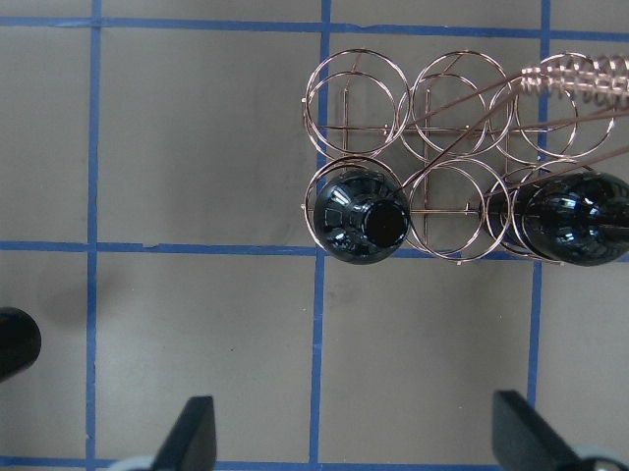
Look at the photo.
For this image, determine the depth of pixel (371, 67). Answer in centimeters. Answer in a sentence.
Pixel (371, 67) sits 48.3cm from the camera.

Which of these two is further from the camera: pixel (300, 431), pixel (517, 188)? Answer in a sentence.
Between pixel (300, 431) and pixel (517, 188), the one lying at greater depth is pixel (300, 431).

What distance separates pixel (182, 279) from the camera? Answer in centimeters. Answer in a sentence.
Pixel (182, 279) appears at a camera distance of 48.8cm.

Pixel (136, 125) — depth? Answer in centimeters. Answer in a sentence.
In camera coordinates, pixel (136, 125) has a depth of 48.1cm.

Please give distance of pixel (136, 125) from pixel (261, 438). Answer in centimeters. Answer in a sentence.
The 3D distance between pixel (136, 125) and pixel (261, 438) comes to 36.4cm.

